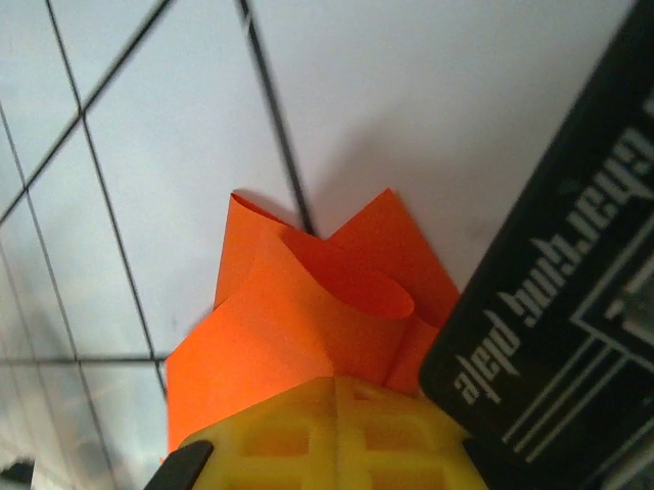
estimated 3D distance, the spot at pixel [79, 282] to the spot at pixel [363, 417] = 18 cm
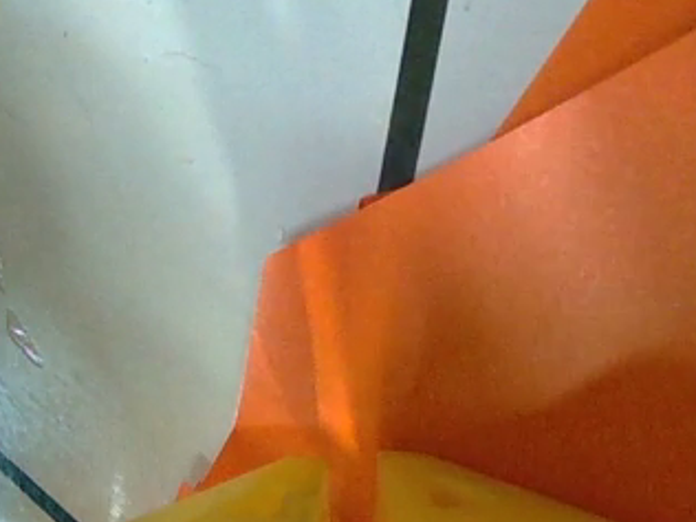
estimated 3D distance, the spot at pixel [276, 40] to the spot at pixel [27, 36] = 5 cm
